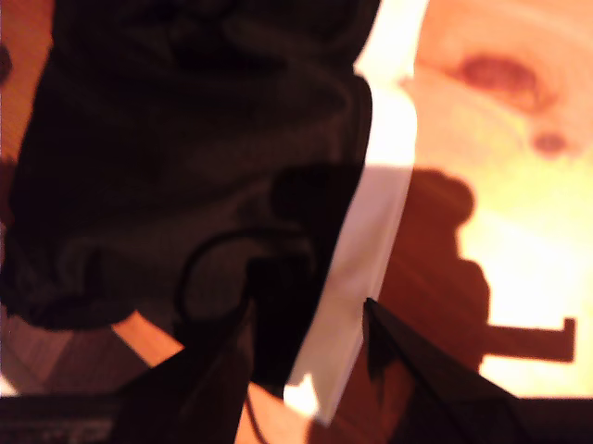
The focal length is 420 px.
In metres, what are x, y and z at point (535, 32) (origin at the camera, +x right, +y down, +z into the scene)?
(0.114, -0.093, 0.207)

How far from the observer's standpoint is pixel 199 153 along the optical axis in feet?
0.810

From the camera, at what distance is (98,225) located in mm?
256

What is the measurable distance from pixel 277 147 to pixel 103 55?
151 millimetres

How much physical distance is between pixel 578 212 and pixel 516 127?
49 millimetres

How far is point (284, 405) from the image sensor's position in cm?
23.0

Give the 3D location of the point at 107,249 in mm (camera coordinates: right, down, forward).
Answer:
(-116, 16, 251)

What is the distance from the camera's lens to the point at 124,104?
27.8 cm

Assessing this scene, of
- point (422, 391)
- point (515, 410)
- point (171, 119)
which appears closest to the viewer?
point (515, 410)

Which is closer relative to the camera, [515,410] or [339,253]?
[515,410]

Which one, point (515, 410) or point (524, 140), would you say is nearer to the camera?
point (515, 410)

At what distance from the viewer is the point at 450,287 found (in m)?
0.208

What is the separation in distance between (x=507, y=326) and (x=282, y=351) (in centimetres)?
11.0

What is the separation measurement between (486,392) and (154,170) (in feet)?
0.750

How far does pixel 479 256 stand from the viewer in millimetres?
206

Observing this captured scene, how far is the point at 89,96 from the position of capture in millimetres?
289

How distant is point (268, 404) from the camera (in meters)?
0.232

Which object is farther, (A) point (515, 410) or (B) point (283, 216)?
(B) point (283, 216)

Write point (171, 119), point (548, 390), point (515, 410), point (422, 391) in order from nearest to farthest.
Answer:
point (515, 410) < point (422, 391) < point (548, 390) < point (171, 119)

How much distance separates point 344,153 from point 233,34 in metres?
0.099

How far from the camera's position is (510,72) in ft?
0.687

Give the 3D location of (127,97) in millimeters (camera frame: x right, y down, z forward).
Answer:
(-114, -82, 278)

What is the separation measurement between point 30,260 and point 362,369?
0.220 metres
